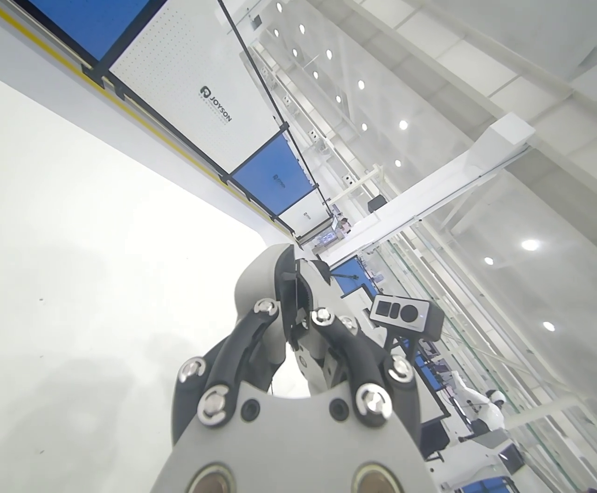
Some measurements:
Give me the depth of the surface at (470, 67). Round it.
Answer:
roughly 81 inches
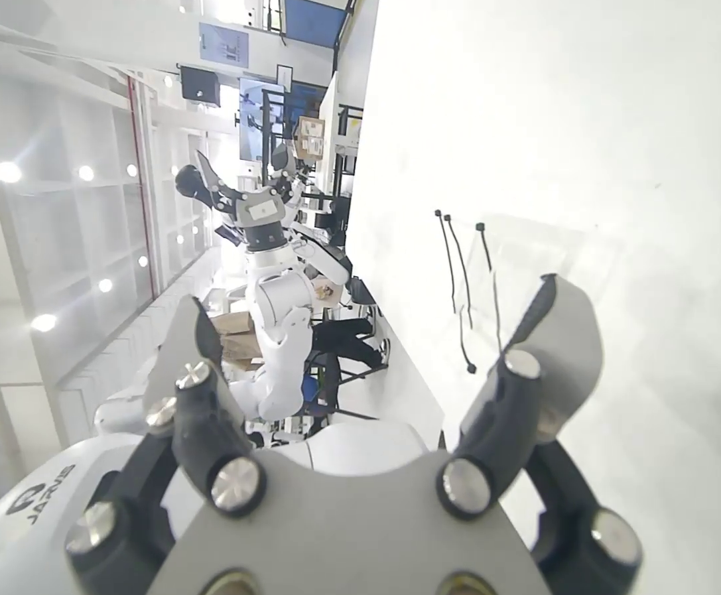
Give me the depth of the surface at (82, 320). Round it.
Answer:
roughly 176 inches
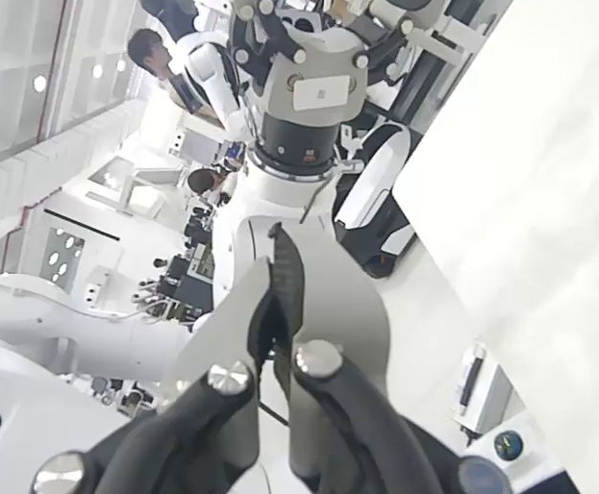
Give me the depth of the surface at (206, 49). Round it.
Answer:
roughly 62 inches
